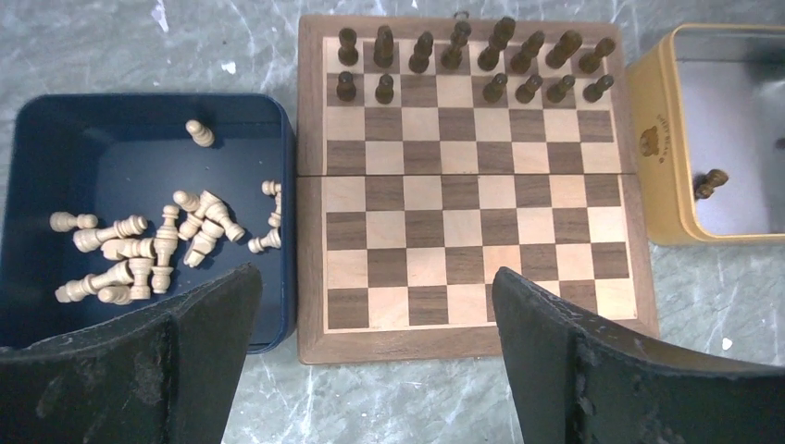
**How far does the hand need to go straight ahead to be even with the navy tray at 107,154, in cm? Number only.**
16.9

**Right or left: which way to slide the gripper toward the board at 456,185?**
right

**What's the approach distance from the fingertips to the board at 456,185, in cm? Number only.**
15.0

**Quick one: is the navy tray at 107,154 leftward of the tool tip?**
Yes.

